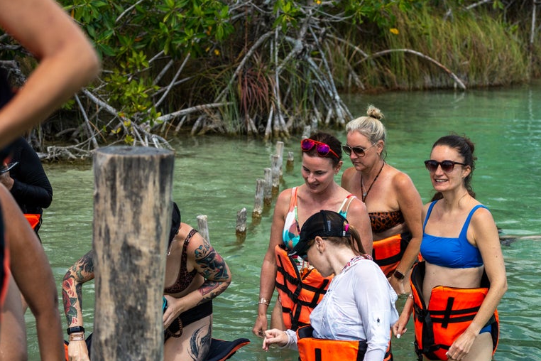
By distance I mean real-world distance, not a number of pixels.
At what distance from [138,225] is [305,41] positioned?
1370cm

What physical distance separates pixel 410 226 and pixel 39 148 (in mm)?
7693

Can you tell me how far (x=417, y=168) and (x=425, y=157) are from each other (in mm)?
865

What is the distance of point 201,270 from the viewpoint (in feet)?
18.3

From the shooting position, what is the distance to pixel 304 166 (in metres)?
6.13

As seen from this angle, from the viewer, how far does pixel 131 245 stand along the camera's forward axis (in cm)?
319

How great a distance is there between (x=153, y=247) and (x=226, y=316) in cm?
417

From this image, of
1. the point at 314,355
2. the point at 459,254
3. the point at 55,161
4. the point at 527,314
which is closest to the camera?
the point at 314,355

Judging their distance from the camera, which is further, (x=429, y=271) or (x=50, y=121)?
(x=50, y=121)

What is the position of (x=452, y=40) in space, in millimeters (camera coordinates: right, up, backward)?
(4068, 3132, -21139)

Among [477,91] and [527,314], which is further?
[477,91]

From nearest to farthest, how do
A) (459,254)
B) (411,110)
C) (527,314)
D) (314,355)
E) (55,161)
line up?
(314,355) → (459,254) → (527,314) → (55,161) → (411,110)

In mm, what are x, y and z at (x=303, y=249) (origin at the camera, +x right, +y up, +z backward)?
(181, -376, -5191)

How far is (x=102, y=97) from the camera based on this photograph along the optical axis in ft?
46.6

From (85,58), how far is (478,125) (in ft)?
51.2

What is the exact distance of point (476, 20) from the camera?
2261 cm

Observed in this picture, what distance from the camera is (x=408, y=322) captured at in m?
6.97

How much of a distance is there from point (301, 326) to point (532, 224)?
5.28 m

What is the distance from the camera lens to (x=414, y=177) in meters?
12.6

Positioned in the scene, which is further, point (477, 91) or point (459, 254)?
point (477, 91)

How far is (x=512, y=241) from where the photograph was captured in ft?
31.1

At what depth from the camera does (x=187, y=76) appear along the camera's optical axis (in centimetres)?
1617

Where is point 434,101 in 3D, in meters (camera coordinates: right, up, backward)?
(3.43, 1.64, -19.79)
